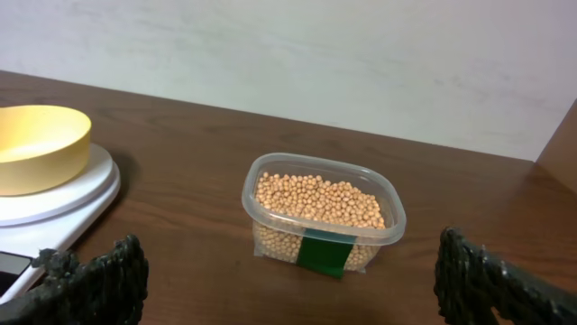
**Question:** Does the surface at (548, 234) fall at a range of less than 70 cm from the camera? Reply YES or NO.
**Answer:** YES.

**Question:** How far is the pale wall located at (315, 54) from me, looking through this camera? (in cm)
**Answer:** 55.3 cm.

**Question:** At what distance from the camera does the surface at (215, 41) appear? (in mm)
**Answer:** 544 mm.

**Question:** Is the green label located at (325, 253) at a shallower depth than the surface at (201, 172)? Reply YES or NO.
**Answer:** YES.

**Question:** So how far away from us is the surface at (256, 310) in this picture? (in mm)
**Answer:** 252 mm.

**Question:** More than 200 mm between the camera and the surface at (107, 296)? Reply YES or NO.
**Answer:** NO.

